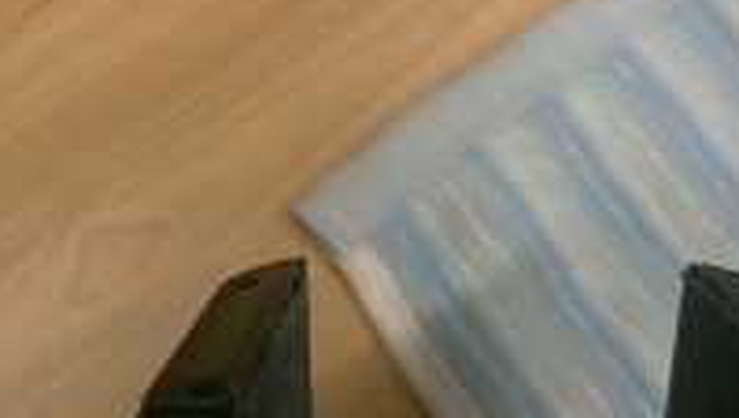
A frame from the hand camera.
<question>Looking at this photo, what's the depth of the surface at 90,1?
A) 0.162 m
B) 0.051 m
C) 0.288 m
D) 0.091 m</question>
<answer>A</answer>
<question>Please tell me the depth of the surface at 90,90 as seen from the camera.
A) 0.157 m
B) 0.297 m</question>
<answer>A</answer>
<question>Length of the straight line joining the surface at 90,90 and the surface at 12,116?
A) 0.141 m
B) 0.067 m
C) 0.031 m
D) 0.015 m</question>
<answer>D</answer>
<question>I want the one farther from the camera, the surface at 245,201 or the surface at 692,312.
A) the surface at 692,312
B) the surface at 245,201</question>
<answer>B</answer>
<question>Tell me how far it is between the surface at 245,201 and the surface at 90,1.
A) 0.201 m
B) 0.079 m
C) 0.050 m
D) 0.126 m</question>
<answer>C</answer>
<question>What is the depth value of the surface at 123,194?
A) 0.151 m
B) 0.074 m</question>
<answer>A</answer>
<question>Give me the range from the camera to the surface at 12,116.
A) 0.319 m
B) 0.156 m</question>
<answer>B</answer>
<question>For this image, determine the depth of the surface at 212,227.
A) 0.038 m
B) 0.094 m
C) 0.060 m
D) 0.149 m</question>
<answer>D</answer>
